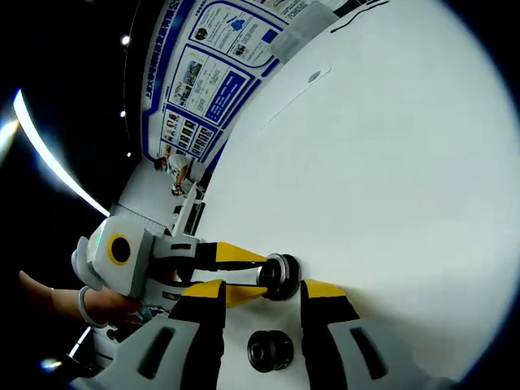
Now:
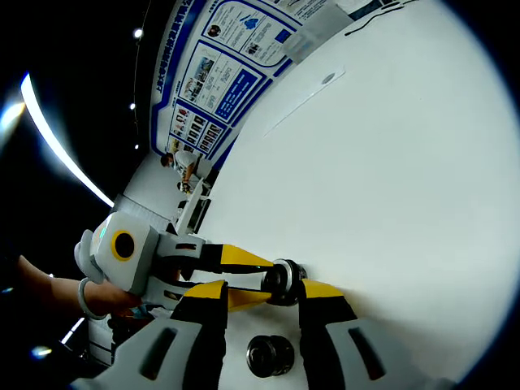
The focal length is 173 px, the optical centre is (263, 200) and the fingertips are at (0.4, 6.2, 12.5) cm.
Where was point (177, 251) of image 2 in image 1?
[172, 252]
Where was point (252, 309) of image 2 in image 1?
[249, 305]
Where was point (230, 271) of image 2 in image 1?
[225, 268]
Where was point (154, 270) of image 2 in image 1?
[151, 273]
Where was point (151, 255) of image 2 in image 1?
[147, 257]
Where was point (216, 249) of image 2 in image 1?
[210, 247]
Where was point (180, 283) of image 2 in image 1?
[177, 283]
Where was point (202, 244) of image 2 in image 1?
[197, 244]
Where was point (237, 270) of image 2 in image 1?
[232, 266]
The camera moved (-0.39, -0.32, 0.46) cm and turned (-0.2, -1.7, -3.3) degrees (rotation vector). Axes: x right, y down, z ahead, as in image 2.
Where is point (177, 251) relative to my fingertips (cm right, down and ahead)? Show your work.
Same point in image 1: (172, 252)
Lens distortion: too large to triangulate
Depth by eye: about 14.7 cm
Right of the camera: about -8.3 cm
Down from the camera: about 4.9 cm
Offset = (right, down, depth) - fingertips = (-8.3, 4.9, 14.7) - (0.4, 6.2, 12.5) = (-8.7, -1.3, 2.2) cm
Between the fingers? no
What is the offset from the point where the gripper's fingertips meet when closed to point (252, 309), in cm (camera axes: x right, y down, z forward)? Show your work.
Same point in image 1: (249, 305)
Lens distortion: too large to triangulate
Depth by eye: about 16.7 cm
Right of the camera: about -1.2 cm
Down from the camera: about 12.4 cm
Offset = (right, down, depth) - fingertips = (-1.2, 12.4, 16.7) - (0.4, 6.2, 12.5) = (-1.6, 6.2, 4.2) cm
Between the fingers? no
